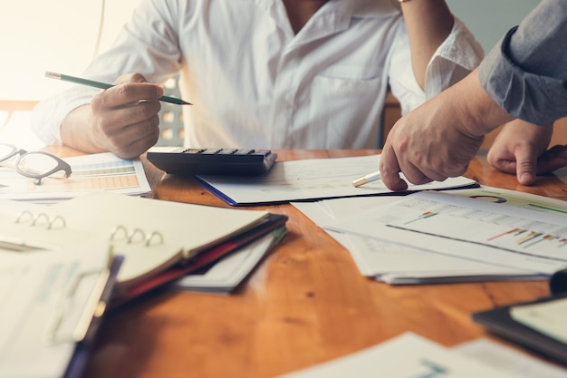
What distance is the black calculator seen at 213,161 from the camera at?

The camera is 100.3 cm from the black calculator seen at 213,161.

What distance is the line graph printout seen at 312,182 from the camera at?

The camera is 101.9 cm from the line graph printout seen at 312,182.

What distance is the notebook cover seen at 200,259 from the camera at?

The camera is 73.4 cm from the notebook cover seen at 200,259.

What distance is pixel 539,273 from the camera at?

The camera is 73.8 cm from pixel 539,273.

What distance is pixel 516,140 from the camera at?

The camera is 110.5 cm from pixel 516,140.

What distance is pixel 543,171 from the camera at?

The camera is 110.7 cm from pixel 543,171.

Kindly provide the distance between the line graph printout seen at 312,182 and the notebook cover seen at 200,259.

roughly 31.1 cm

